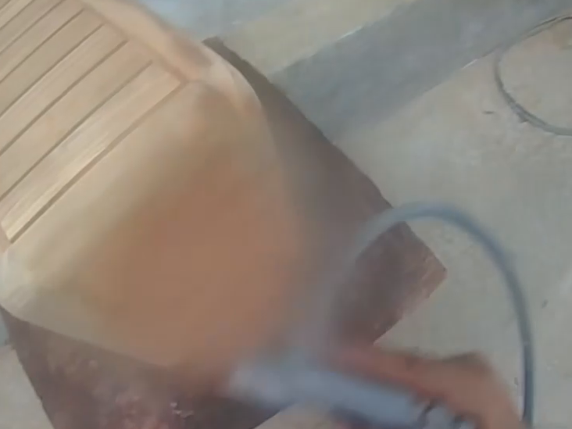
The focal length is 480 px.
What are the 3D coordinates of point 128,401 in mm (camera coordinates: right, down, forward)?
(-271, 325, 762)

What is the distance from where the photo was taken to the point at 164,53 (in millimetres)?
437

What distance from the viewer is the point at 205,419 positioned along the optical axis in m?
0.696

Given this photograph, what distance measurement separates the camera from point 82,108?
16.99 inches

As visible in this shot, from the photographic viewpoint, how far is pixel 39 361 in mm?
796

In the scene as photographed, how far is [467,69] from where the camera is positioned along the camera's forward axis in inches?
67.39

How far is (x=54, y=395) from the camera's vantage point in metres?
0.769

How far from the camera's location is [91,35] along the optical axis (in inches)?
18.63

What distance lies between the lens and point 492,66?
1.716m

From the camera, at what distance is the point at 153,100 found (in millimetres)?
417
